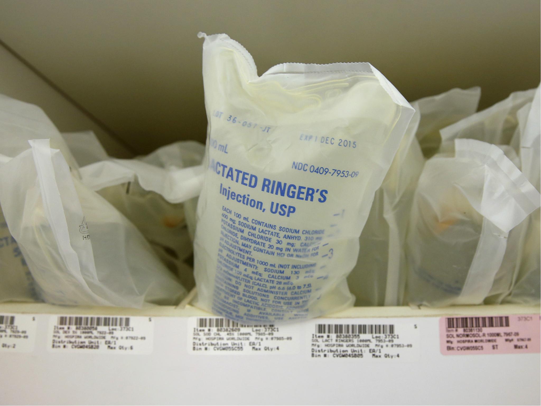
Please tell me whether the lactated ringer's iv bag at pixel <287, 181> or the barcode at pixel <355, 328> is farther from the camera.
barcode

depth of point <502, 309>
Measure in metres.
0.362

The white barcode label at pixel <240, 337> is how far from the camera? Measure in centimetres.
35.7

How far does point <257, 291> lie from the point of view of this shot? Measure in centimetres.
32.7

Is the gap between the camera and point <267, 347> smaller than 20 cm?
No.

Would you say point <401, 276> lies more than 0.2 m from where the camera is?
Yes.

